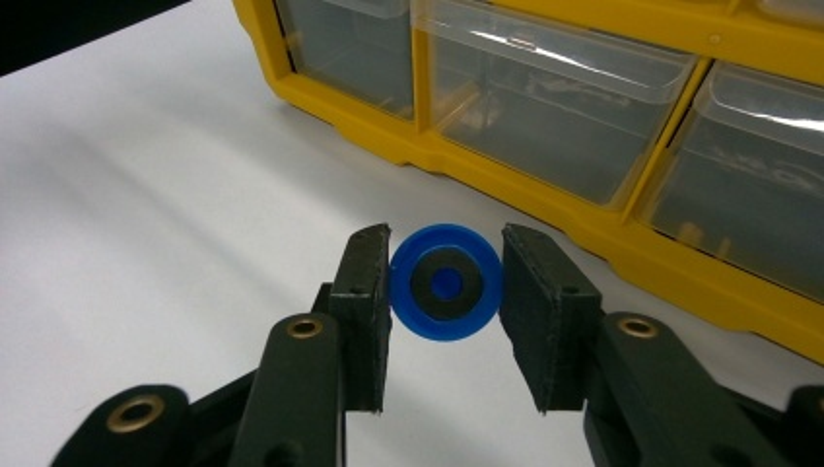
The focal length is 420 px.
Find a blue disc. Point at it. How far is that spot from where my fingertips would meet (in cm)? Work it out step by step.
Where the fingertips would meet: at (444, 257), depth ~ 11.2 cm
Blue disc: at (444, 238), depth ~ 8.8 cm
Ahead = object depth - fingertip depth = 8.8 - 11.2 = -2.4 cm
Right of the fingertips ~ -0.2 cm
Down from the fingertips ~ -0.5 cm
Total distance = sqrt(ahead**2 + right**2 + down**2) = sqrt((-2.4)**2 + (-0.2)**2 + (-0.5)**2) = 2.5 cm
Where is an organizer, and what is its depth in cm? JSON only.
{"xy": [531, 96], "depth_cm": 19.4}
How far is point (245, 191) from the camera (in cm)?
26.1
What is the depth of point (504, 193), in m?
0.23
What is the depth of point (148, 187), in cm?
26.8
